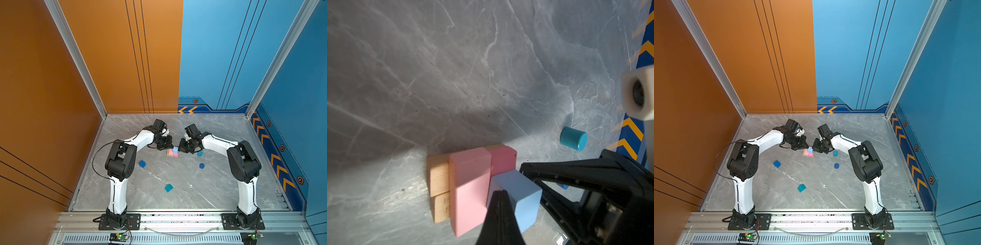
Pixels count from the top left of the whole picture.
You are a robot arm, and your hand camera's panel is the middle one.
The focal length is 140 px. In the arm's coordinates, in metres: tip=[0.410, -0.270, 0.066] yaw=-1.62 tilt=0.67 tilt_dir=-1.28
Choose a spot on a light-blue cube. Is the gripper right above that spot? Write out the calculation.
Light-blue cube: at (518, 191)
Where the gripper would land: (483, 182)
Error right in the picture ≈ 0.016 m
Error up in the picture ≈ 0.000 m
Picture right, in the arm's axes = (cos(yaw), sin(yaw)) = (cos(-1.62), sin(-1.62)) = (-0.049, -0.999)
Picture up, in the arm's axes = (-sin(yaw), cos(yaw)) = (0.999, -0.049)
Move = error right × picture right + error up × picture up = 0.016 × (-0.049, -0.999) + 0.000 × (0.999, -0.049) = (-0.001, -0.016) m
Target = tip + move = (0.410, -0.270) + (-0.001, -0.016) = (0.409, -0.286) m
Length of the move = √((-0.001)² + (-0.016)²) = 0.016 m
Lined up (within 0.02 m)? 0.016 < 0.02, so yes
